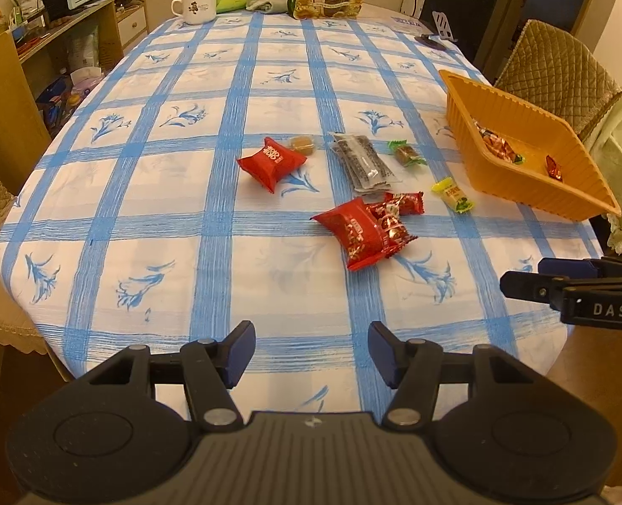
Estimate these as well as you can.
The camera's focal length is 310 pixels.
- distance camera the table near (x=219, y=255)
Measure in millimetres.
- About 247 mm from the camera.
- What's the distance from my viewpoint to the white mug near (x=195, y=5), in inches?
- It's about 20.2 in away.
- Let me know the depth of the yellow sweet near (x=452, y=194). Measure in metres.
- Looks like 0.301 m.
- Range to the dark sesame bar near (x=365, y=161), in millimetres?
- 294 mm or so.
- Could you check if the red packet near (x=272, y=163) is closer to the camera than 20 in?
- Yep.
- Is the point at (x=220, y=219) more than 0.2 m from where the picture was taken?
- Yep.
